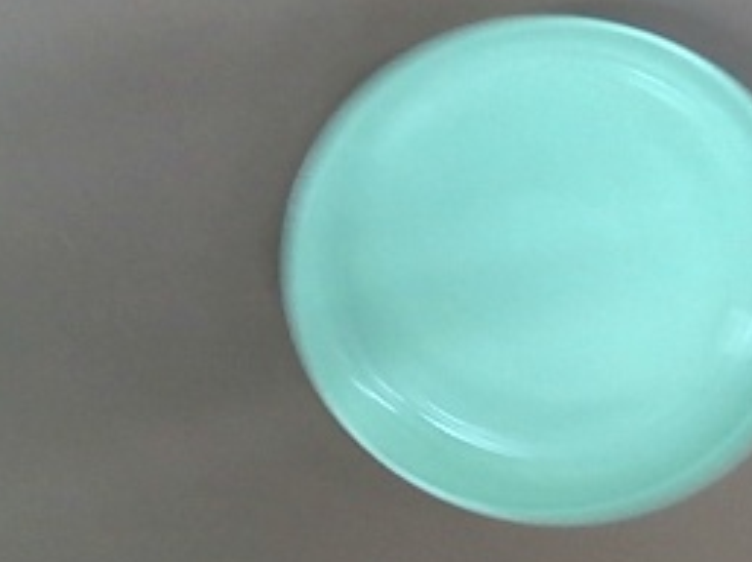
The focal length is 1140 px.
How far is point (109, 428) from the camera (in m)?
0.468
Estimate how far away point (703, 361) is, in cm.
45.5
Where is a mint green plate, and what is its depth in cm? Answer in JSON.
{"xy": [557, 238], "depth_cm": 44.4}
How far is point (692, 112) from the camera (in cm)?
42.9
